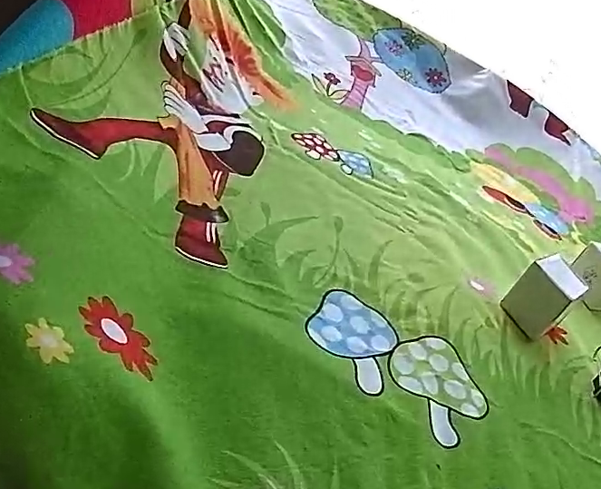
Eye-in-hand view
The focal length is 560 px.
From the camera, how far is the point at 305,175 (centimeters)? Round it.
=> 37 cm.
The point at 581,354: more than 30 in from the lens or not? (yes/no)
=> No.
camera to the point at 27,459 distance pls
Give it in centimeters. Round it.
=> 15 cm.
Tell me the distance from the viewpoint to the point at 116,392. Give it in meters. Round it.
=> 0.17 m.
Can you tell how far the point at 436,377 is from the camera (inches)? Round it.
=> 10 in.
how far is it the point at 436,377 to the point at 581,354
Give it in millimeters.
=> 158 mm.
